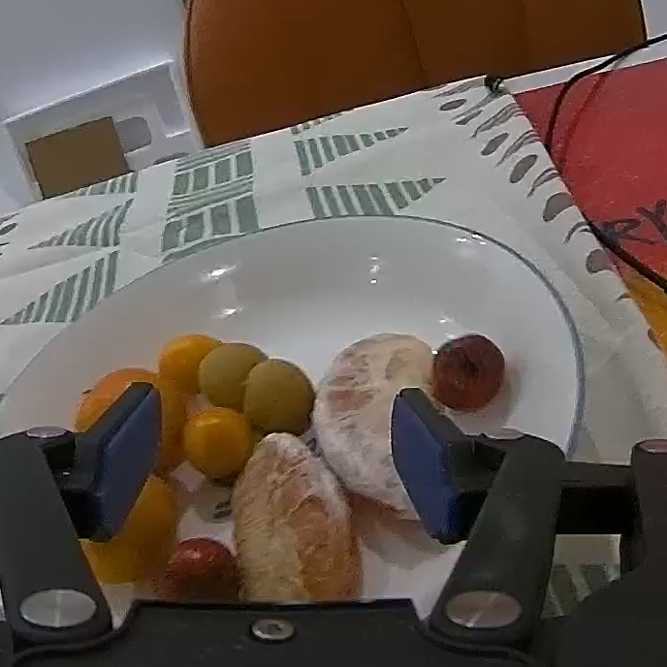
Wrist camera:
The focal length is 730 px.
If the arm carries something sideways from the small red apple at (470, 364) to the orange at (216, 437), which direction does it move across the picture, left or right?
Left.
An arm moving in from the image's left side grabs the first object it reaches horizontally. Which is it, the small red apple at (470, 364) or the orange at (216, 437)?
The orange.
